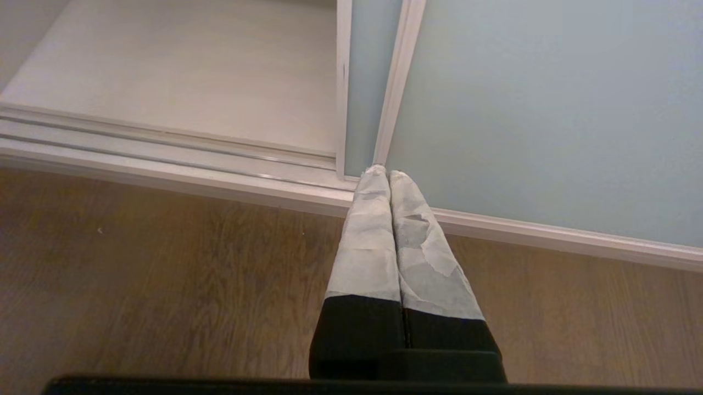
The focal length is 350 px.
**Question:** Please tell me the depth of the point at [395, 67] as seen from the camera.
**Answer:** 36.2 cm.

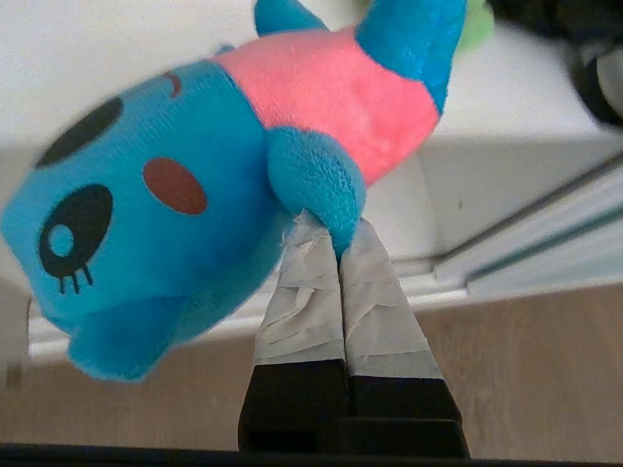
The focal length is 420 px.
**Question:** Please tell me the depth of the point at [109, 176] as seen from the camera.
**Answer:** 12.4 cm.

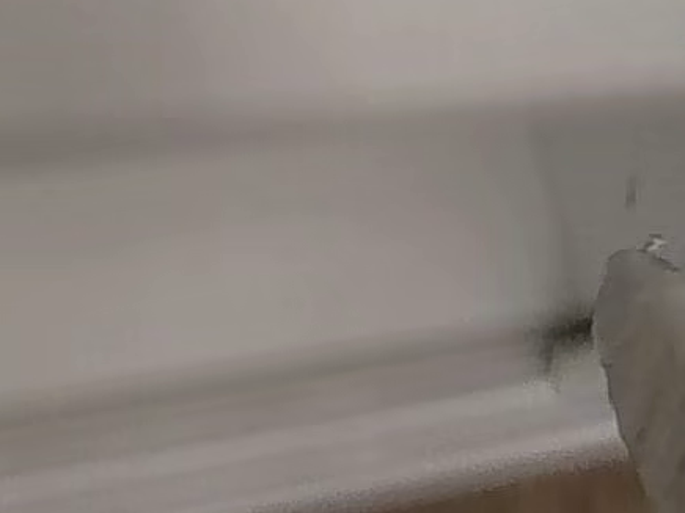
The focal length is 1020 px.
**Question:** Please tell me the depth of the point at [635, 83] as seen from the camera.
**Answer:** 31.5 cm.

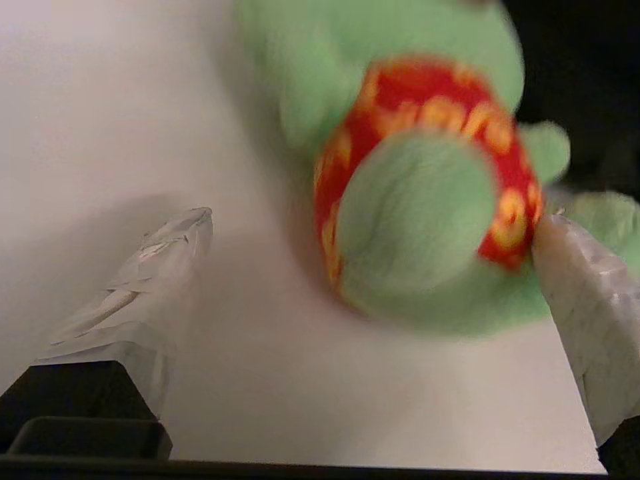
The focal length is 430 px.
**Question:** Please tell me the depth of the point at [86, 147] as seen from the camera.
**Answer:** 16.0 cm.

